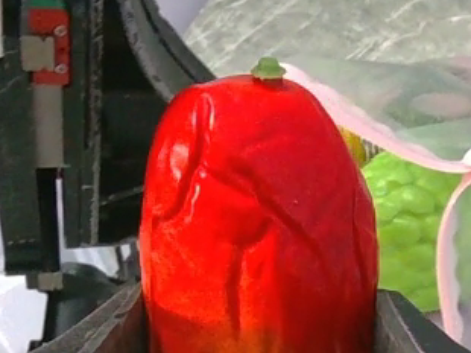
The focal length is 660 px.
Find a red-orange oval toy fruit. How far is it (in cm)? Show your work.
Location: (259, 238)
Opposite edges: (144, 295), (376, 280)
Size in the image = sqrt((376 - 144)^2 + (295 - 280)^2) = 232 px
Real size ≈ 4.7 cm
Distance from the camera = focal length * real size / size in the image = 660 * 4.7 / 232 = 13.4 cm
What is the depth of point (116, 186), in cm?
20.3
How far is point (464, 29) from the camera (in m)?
0.510
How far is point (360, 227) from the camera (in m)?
0.134
